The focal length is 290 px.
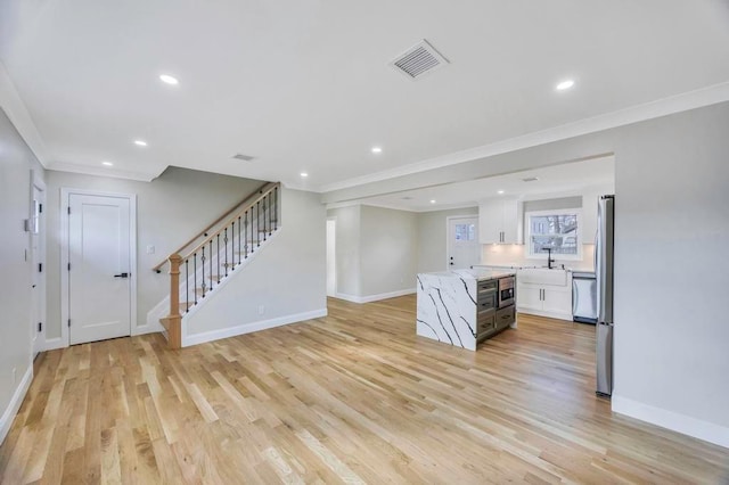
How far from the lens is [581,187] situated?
222 inches

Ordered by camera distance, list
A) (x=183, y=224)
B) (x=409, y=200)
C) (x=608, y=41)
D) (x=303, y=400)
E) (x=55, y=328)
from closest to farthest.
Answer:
(x=608, y=41) < (x=303, y=400) < (x=55, y=328) < (x=183, y=224) < (x=409, y=200)

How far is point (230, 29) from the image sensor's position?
1.57 metres

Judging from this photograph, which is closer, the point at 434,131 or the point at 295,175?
the point at 434,131

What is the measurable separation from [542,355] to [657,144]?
8.98ft

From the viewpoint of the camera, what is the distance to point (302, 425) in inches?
94.3

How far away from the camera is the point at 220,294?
4621mm

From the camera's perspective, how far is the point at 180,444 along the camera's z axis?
84.6 inches

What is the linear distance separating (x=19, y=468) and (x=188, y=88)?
9.10 feet

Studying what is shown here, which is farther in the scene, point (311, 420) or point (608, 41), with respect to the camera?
point (311, 420)

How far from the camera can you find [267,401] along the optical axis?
2750mm

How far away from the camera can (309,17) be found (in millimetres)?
1493

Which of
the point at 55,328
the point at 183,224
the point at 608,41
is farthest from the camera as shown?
the point at 183,224

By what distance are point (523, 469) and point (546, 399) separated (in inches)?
44.2

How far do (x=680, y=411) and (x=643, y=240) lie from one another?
1.35m

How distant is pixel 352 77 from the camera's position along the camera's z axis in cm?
203

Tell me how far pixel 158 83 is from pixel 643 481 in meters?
4.14

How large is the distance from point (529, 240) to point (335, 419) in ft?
19.4

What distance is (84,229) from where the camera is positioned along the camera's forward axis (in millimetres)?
4348

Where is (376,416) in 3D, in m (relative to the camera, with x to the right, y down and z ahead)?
(0.10, 1.49, 2.52)

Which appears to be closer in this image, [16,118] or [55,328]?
[16,118]

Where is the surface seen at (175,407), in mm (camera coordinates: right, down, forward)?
(-1693, 1478, 2637)

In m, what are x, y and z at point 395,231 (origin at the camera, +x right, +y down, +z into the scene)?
(0.89, -0.31, 8.34)
